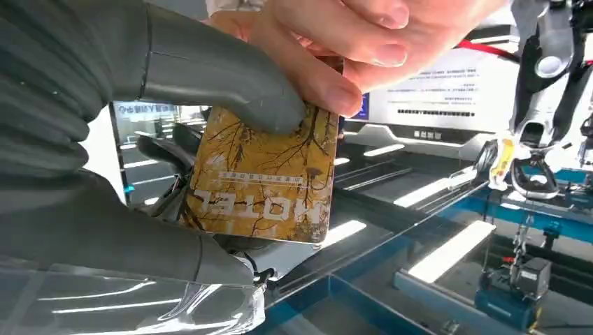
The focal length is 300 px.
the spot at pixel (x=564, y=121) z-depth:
1.3 m.
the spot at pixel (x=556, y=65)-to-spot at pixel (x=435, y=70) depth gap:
5.8 m.
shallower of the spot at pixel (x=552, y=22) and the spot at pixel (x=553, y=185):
The spot at pixel (x=552, y=22).
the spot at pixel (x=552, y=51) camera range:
1.2 m.
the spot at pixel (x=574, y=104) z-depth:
1.3 m.
